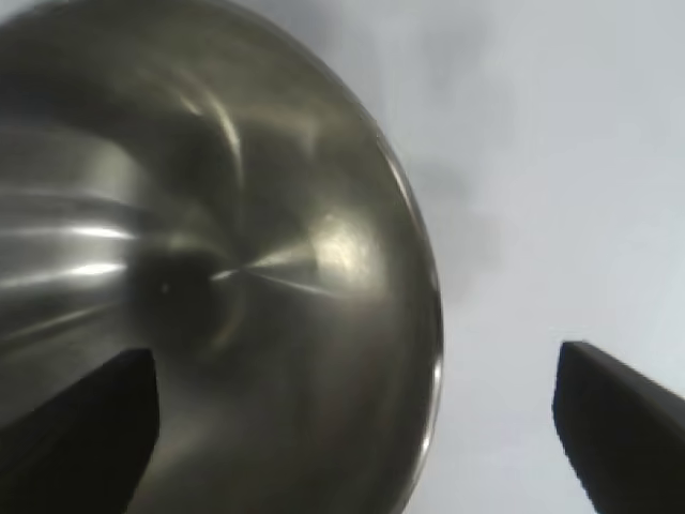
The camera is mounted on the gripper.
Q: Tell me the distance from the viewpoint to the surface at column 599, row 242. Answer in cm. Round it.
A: About 22 centimetres.
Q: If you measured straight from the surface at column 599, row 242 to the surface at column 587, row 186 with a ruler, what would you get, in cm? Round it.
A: About 2 centimetres, straight-line.
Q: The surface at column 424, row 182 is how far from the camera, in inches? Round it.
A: 10 inches, roughly.
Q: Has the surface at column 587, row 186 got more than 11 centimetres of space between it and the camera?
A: Yes
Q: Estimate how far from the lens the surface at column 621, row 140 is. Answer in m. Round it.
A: That's 0.22 metres.
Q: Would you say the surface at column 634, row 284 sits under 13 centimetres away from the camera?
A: No
